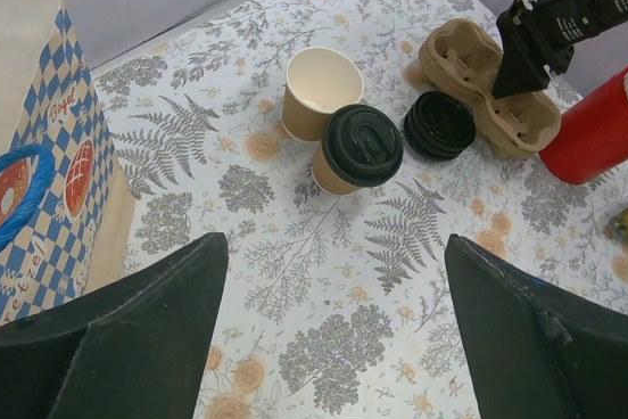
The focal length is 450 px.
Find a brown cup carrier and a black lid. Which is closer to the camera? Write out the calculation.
Brown cup carrier: at (459, 56), depth ≈ 65.2 cm
Black lid: at (361, 141), depth ≈ 44.6 cm
Comparison: 44.6 < 65.2
Closer: black lid
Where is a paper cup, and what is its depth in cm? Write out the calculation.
Pixel: (324, 83)
Edges: (283, 119), (346, 58)
Span in pixels = √((346 − 283)² + (119 − 58)²) = 88 px
Physical span ≈ 10.0 cm
Distance from the camera = focal length × physical span ÷ span in pixels = 450 × 10.0 ÷ 88 = 51.1 cm
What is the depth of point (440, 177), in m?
0.595
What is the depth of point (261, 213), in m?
0.498
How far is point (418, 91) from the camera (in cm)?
64.4
